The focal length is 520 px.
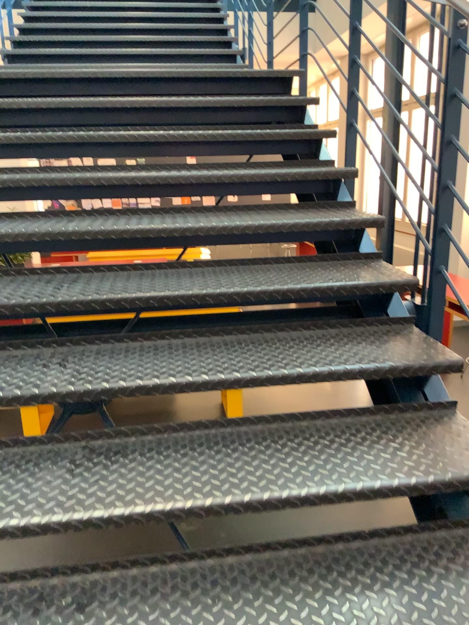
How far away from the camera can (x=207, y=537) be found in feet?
5.88

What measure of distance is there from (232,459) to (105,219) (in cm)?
110

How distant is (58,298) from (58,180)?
74 cm

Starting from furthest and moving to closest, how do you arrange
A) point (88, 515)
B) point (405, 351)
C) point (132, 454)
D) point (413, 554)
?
point (405, 351)
point (132, 454)
point (413, 554)
point (88, 515)

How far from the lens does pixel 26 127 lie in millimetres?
2467

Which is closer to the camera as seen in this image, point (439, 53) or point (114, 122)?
point (439, 53)

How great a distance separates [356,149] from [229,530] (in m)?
1.68

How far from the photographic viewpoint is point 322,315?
1.85 metres

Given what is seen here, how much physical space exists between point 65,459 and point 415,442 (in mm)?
911

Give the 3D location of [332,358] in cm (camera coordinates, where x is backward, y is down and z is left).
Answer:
(-149, 15, -28)

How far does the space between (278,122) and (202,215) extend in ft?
3.24

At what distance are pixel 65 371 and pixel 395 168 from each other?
1.40 metres

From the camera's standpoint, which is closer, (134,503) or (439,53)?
(134,503)

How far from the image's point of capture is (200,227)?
6.70 feet

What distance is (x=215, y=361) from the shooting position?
1.51m

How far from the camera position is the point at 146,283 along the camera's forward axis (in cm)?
172

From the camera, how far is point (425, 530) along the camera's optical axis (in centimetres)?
127

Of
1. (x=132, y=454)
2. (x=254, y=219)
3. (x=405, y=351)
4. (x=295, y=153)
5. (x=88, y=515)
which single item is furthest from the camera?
(x=295, y=153)

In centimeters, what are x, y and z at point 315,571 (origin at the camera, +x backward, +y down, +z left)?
(-117, 60, -18)

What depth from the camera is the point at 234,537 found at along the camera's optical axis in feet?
6.29

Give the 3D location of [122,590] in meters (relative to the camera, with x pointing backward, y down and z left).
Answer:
(-1.13, 0.62, 0.24)

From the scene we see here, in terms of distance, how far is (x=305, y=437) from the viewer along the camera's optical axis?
1401 millimetres

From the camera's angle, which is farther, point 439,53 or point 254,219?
point 254,219
